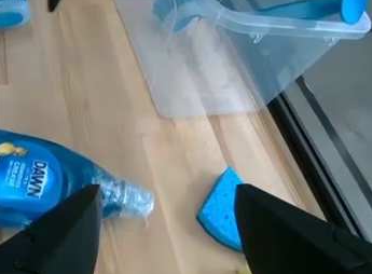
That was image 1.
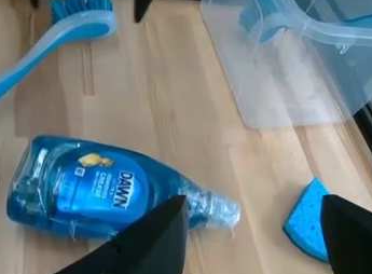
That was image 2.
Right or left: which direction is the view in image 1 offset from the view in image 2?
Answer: right
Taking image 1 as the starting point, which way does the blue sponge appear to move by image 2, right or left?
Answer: right
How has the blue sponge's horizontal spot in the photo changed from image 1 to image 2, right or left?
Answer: right
